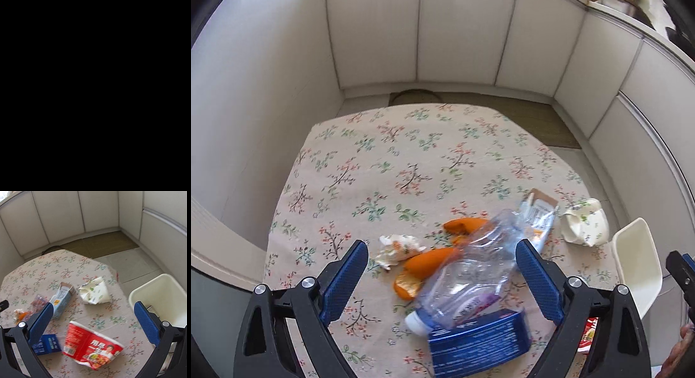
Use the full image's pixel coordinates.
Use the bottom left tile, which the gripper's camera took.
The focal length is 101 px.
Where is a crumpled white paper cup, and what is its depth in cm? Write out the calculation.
Position in the image: (95, 293)
Edge pixels: (81, 298), (107, 288)
Size in the image = sqrt((107 - 81)^2 + (298 - 288)^2) = 28 px
Real size: about 8.2 cm
Depth = focal length * real size / size in the image = 101 * 8.2 / 28 = 29.6 cm
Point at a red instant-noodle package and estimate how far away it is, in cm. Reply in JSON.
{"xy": [91, 344], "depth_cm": 19.8}
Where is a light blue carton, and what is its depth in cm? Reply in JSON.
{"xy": [61, 301], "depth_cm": 27.9}
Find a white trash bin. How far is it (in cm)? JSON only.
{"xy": [165, 298], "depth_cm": 36.5}
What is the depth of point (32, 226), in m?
0.759
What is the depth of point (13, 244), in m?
0.794
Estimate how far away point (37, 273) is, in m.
0.410
